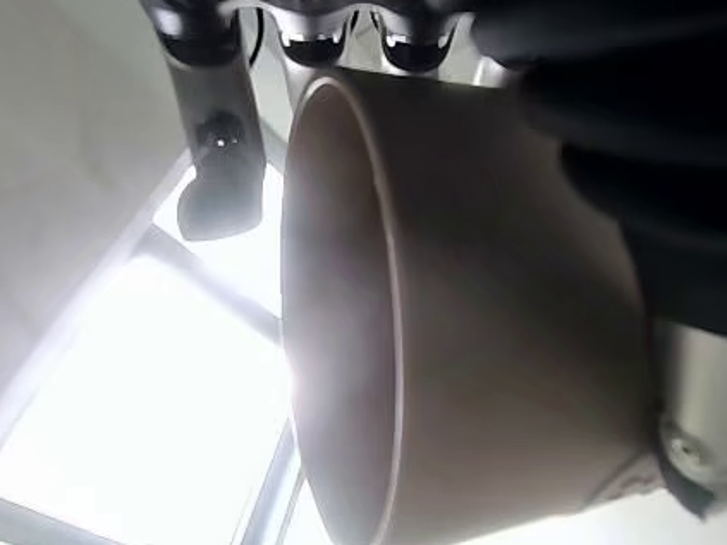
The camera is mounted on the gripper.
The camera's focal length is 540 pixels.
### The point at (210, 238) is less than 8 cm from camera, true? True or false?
false

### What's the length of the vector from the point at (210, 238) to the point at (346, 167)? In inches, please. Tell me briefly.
As the crow flies, the point at (210, 238) to the point at (346, 167) is 1.6 in.

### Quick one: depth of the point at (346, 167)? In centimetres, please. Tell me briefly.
The depth of the point at (346, 167) is 14.7 cm.

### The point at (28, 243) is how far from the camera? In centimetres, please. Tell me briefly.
From where the picture was taken, the point at (28, 243) is about 155.2 cm away.

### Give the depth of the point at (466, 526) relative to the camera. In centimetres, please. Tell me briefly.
In camera coordinates, the point at (466, 526) has a depth of 8.9 cm.

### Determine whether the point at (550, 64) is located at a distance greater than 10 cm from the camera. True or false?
false

